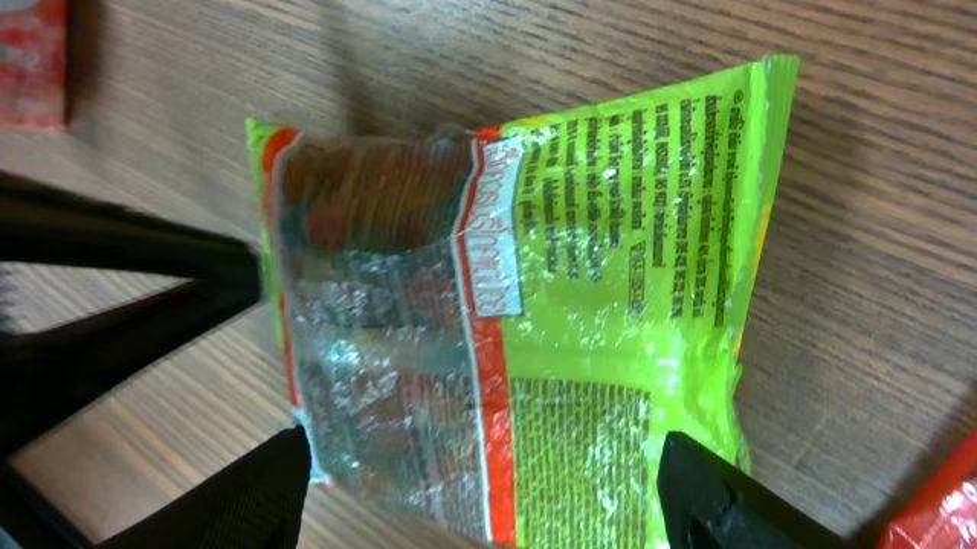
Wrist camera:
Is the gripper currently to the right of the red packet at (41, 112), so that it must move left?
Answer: yes
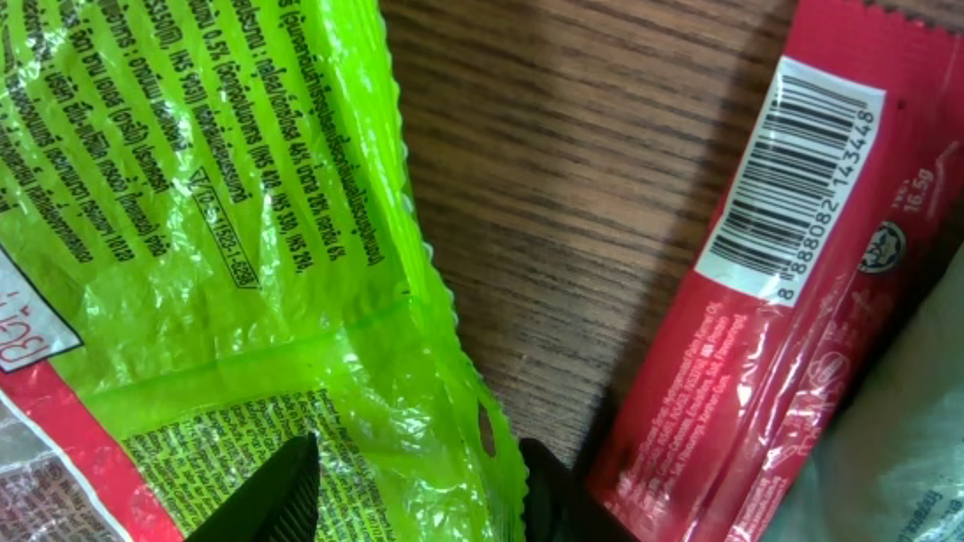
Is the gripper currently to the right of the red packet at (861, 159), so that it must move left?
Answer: no
